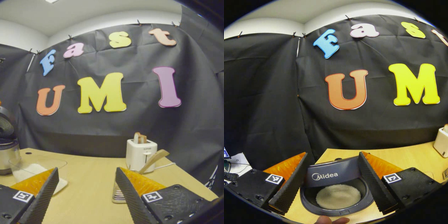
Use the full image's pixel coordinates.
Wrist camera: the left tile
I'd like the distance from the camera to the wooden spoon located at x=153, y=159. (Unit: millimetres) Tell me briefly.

That's 272 mm.

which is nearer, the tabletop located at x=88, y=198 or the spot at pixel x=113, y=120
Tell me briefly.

It looks like the tabletop located at x=88, y=198 is nearer.

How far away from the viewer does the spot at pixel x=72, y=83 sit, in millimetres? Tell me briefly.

Somewhere near 914 mm.

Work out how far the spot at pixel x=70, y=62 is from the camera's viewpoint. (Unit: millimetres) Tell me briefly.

Its depth is about 980 mm.

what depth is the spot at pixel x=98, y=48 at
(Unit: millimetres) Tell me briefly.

941 mm from the camera.

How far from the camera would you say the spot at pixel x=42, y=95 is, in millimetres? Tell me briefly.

Roughly 962 mm.

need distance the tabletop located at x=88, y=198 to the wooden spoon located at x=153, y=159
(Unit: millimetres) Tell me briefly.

Around 241 mm.

